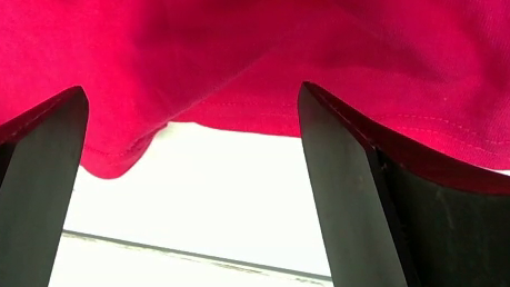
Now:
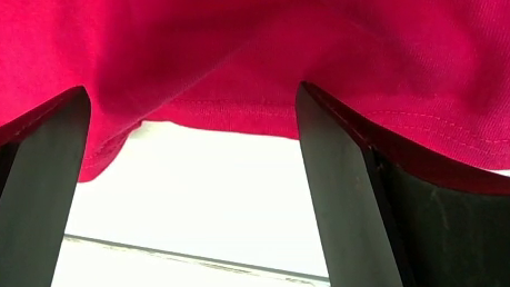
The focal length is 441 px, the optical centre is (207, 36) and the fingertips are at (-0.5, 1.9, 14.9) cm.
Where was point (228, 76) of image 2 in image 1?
[253, 80]
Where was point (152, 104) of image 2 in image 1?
[181, 105]
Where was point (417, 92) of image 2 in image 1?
[427, 97]
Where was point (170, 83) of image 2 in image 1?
[199, 86]
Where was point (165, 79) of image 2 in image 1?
[194, 81]
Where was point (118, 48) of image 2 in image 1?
[153, 52]
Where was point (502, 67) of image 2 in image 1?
[506, 73]
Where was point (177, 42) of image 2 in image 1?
[209, 47]
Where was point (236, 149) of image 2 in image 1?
[257, 150]
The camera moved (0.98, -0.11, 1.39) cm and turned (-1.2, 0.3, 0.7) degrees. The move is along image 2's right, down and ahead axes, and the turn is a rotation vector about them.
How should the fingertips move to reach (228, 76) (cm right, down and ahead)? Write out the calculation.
In image 1: (253, 80)
Lens distortion: small
Corrected for the turn = (253, 80) rotated by (1.2, -0.3, -0.7) degrees = (251, 70)
Parallax in x = 251 - 228 = 23 px
Pixels from centre = 251 - 207 = 44 px
Depth = (focal length · move right - pixels from centre · move ahead) / parallax = (441 · 0.98 - 44 · 1.39) / 23 = (432.18 - 61.16) / 23 = 371.02 / 23 = 16.1 cm
Right of the camera = (x - centre x) · depth / focal length = (228 - 207) · 16.1 / 441 = 0.8 cm
Down from the camera = (y - centre y) · depth / focal length = (76 - 36) · 16.1 / 441 = 1.5 cm
From the fingertips = (right, down, depth) - fingertips = (0.8, 1.5, 16.1) - (-0.5, 1.9, 14.9) = (1.3, -0.4, 1.2) cm
Between the fingers? maybe
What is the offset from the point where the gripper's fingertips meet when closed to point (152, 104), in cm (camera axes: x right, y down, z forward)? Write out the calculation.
In image 1: (181, 105)
Lens distortion: small
Corrected for the turn = (181, 105) rotated by (1.2, -0.3, -0.7) degrees = (180, 96)
Parallax in x = 180 - 152 = 28 px
Pixels from centre = 180 - 207 = -27 px
Depth = (focal length · move right - pixels from centre · move ahead) / parallax = (441 · 0.98 - (-27) · 1.39) / 28 = (432.18 - (-37.53)) / 28 = 469.71 / 28 = 16.8 cm
Right of the camera = (x - centre x) · depth / focal length = (152 - 207) · 16.8 / 441 = -2.1 cm
Down from the camera = (y - centre y) · depth / focal length = (104 - 36) · 16.8 / 441 = 2.6 cm
From the fingertips = (right, down, depth) - fingertips = (-2.1, 2.6, 16.8) - (-0.5, 1.9, 14.9) = (-1.6, 0.7, 1.9) cm
Between the fingers? no
